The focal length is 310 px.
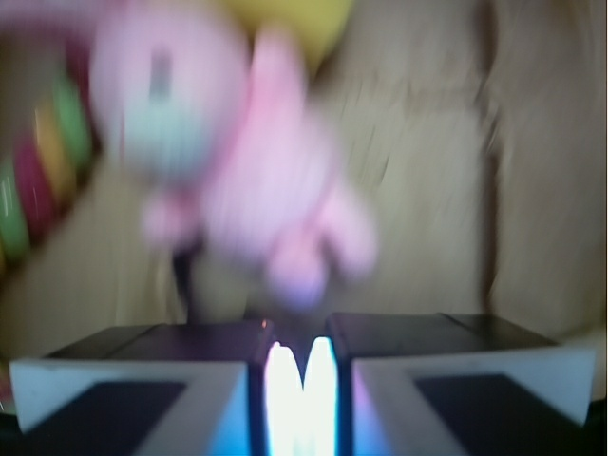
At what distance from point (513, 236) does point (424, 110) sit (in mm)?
51

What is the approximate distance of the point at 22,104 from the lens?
9.5cm

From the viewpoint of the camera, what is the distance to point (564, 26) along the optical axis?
108mm

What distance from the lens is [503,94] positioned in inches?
4.11

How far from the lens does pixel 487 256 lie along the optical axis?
100 millimetres

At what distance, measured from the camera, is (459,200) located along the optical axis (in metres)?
0.101

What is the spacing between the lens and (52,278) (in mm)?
91

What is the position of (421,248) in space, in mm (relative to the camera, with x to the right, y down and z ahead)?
(42, 5, 100)

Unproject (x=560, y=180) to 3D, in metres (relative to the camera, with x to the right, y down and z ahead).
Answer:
(0.095, -0.018, 0.103)

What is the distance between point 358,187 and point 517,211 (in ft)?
0.181

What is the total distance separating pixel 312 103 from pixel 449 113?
0.154 feet

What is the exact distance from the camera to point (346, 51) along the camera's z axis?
103 millimetres

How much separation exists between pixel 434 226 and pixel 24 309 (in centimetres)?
13.1

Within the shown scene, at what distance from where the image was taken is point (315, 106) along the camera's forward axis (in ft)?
0.331

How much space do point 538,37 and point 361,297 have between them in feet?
0.393

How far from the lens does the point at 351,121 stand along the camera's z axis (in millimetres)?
101

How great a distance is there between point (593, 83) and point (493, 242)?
0.082m

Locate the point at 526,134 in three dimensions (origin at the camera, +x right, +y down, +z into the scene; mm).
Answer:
(83, -34, 104)
